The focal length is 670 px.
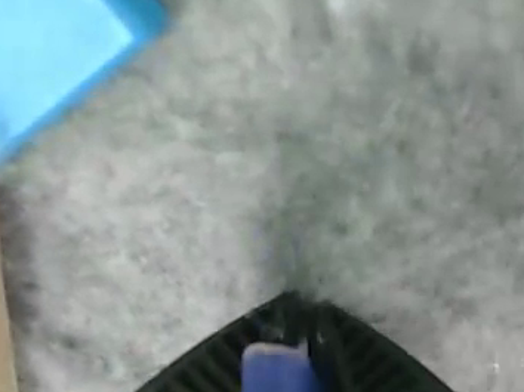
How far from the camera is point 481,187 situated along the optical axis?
0.10 meters

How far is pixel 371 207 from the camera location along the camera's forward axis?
0.10m

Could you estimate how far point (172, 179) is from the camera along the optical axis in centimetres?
10.6

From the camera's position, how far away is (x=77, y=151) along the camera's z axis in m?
0.11

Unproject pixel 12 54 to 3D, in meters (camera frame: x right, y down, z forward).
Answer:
(-0.031, -0.018, 0.088)

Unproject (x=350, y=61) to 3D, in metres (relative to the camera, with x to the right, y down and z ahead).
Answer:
(0.012, -0.018, 0.090)

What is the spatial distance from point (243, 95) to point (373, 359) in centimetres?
4.6

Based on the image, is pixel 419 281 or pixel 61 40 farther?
pixel 419 281

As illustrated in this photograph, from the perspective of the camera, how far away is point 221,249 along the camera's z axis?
11.2 cm

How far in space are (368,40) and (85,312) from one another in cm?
7.2

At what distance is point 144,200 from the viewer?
0.357ft

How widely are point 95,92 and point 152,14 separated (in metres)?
0.02

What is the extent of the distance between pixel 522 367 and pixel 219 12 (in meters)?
0.08

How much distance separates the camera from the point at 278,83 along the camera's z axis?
0.306 ft

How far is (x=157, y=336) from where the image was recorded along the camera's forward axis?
0.412 feet

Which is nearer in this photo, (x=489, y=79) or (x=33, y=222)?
(x=489, y=79)

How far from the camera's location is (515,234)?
101 mm

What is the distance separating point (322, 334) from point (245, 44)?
1.93 inches

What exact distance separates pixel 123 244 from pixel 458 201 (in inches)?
2.17

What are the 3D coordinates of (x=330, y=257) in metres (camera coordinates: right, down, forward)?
(0.011, 0.010, 0.110)
